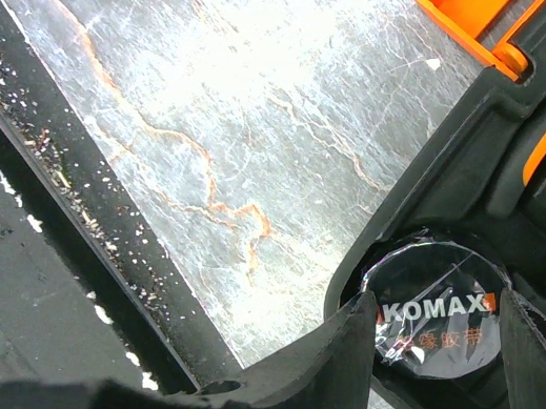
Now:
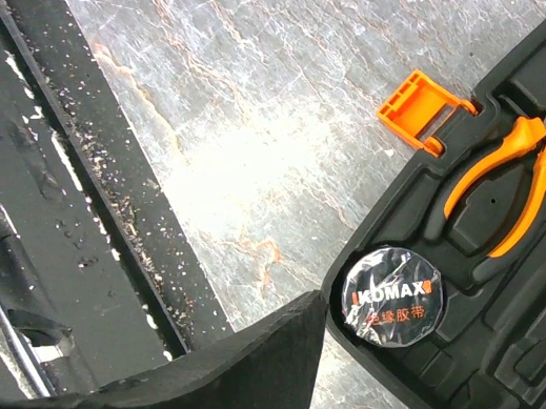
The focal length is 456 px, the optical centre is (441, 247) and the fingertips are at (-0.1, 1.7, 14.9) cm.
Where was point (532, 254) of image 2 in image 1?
out of view
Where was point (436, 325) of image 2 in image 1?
[499, 351]
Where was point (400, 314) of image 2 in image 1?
[446, 339]
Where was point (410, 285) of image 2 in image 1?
[463, 299]
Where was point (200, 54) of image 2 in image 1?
out of view
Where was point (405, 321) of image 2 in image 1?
[453, 347]
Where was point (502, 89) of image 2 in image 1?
out of view
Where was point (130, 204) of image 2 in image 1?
[53, 142]
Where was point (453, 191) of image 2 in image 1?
[541, 142]
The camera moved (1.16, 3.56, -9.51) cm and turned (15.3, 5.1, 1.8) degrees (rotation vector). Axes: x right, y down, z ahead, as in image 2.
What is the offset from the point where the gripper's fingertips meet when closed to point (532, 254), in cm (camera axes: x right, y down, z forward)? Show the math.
In image 1: out of view, so can't triangulate
Estimated depth ≈ 27.2 cm
Right of the camera = (x - centre x) · depth / focal length = (532 - 441) · 27.2 / 456 = 5.4 cm
Down from the camera = (y - centre y) · depth / focal length = (254 - 247) · 27.2 / 456 = 0.4 cm
From the fingertips = (right, down, depth) - fingertips = (5.4, 0.4, 27.2) - (-0.1, 1.7, 14.9) = (5.5, -1.3, 12.3) cm
If I closed now, would that point be between the fingertips? no
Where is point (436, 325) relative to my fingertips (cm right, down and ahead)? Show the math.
In image 1: (499, 351)
Lens distortion: small
Corrected for the turn = (499, 351) rotated by (-15.3, -5.1, -1.8) degrees = (467, 488)
Parallax in y = 488 - 325 = 163 px
Pixels from centre = 488 - 247 = 241 px
Depth = (focal length · move down - pixels from centre · move ahead) / parallax = (456 · 3.56 - 241 · (-9.51)) / 163 = (1623.36 - (-2291.91)) / 163 = 3915.27 / 163 = 24.0 cm
Right of the camera = (x - centre x) · depth / focal length = (436 - 441) · 24.0 / 456 = -0.3 cm
Down from the camera = (y - centre y) · depth / focal length = (325 - 247) · 24.0 / 456 = 4.1 cm
From the fingertips = (right, down, depth) - fingertips = (-0.3, 4.1, 24.0) - (-0.1, 1.7, 14.9) = (-0.2, 2.4, 9.1) cm
If I closed now, would that point be between the fingertips? no
